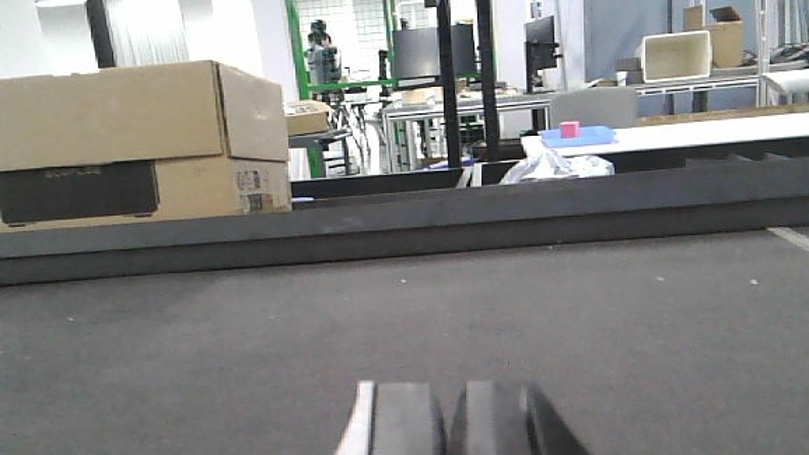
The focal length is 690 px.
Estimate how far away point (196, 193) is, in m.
0.976
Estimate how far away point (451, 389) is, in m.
0.560
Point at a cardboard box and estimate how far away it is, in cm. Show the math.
Position in the image: (163, 142)
Endpoints: (135, 68), (146, 220)
Size in the image = √((146 − 135)² + (220 − 68)²) = 152 px
Real size ≈ 20.9 cm
Depth = focal length × real size / size in the image = 690 × 20.9 / 152 = 94.9 cm
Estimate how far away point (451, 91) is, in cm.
185.3
